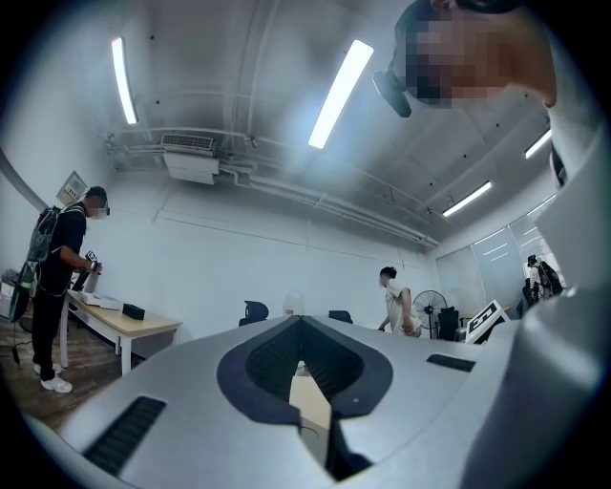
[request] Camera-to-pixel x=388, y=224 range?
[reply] That's 2.71 m.
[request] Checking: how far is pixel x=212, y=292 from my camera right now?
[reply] I'd estimate 1.67 m.
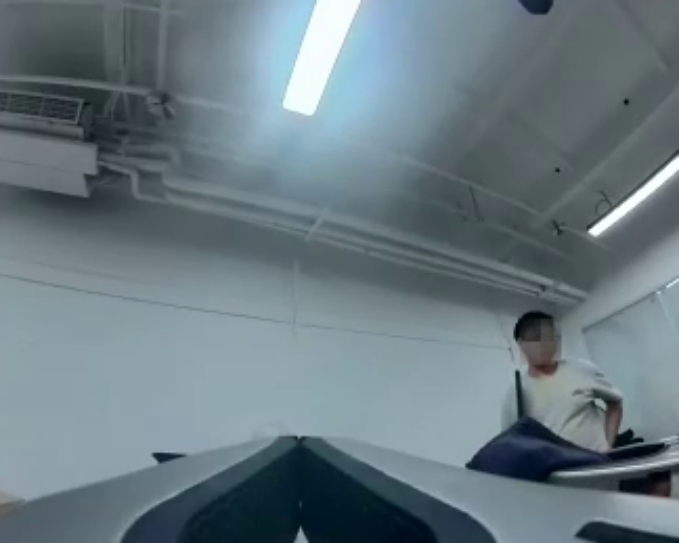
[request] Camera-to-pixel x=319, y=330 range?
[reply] That's 2.45 m.
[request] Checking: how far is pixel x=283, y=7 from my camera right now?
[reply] I'd estimate 1.75 m.
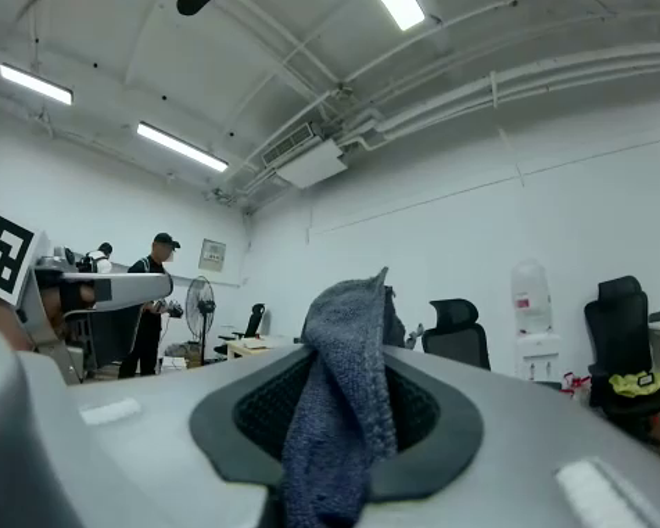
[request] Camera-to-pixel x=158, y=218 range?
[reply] That's 2.91 m.
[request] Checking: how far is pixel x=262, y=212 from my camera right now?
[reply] I'd estimate 4.02 m.
